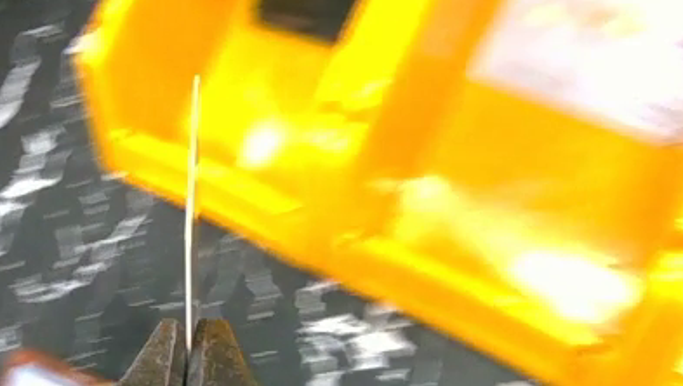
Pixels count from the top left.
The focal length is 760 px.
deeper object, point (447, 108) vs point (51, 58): point (51, 58)
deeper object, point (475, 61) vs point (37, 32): point (37, 32)
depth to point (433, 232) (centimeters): 33.1
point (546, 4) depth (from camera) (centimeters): 33.5
